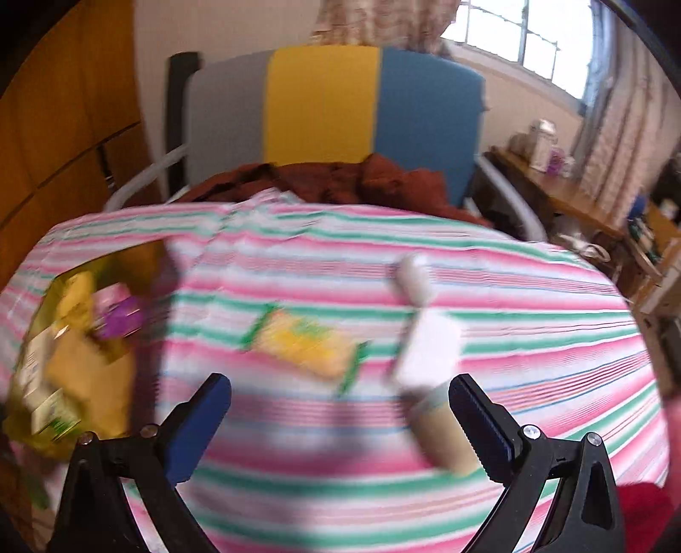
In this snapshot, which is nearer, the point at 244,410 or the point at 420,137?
the point at 244,410

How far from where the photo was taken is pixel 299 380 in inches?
8.90

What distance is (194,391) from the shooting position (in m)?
0.204

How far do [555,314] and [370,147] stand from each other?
731 millimetres

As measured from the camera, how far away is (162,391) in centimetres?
19.8

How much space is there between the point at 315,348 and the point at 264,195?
0.337 meters

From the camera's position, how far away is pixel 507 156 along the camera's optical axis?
80.0cm

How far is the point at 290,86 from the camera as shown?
25.62 inches

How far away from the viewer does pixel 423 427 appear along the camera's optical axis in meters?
0.179

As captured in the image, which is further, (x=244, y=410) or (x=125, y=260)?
(x=125, y=260)

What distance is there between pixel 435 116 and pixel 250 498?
3.240 ft

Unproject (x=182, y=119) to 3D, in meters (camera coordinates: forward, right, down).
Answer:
(0.775, -0.668, -0.761)

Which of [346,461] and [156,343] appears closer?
[346,461]

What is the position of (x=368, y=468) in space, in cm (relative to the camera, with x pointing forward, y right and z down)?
(17.7, 2.4, 13.6)

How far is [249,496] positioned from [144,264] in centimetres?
31.4

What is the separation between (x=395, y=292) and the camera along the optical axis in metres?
0.303

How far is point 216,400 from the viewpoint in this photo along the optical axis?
92 mm

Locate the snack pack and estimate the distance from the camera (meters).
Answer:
(304, 347), 0.231 meters
